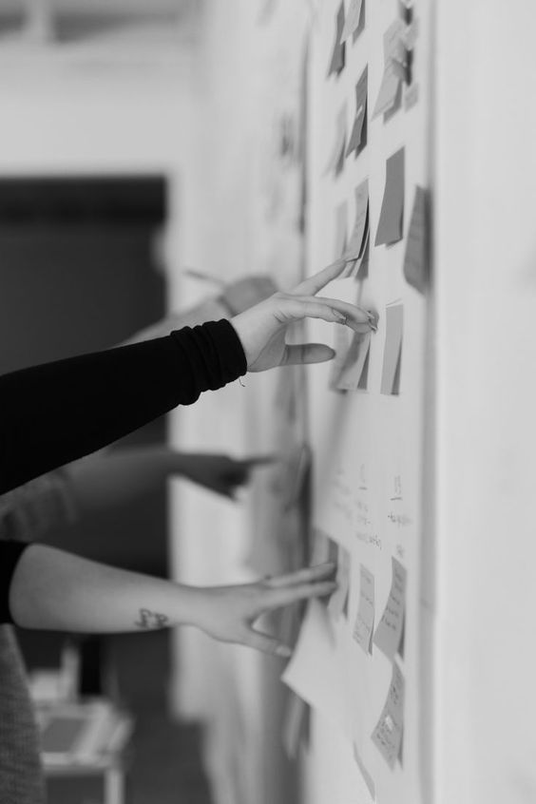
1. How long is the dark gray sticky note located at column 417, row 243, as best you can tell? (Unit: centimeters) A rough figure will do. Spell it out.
Eight centimetres
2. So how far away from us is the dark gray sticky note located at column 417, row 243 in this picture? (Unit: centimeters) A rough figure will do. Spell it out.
One hundred six centimetres
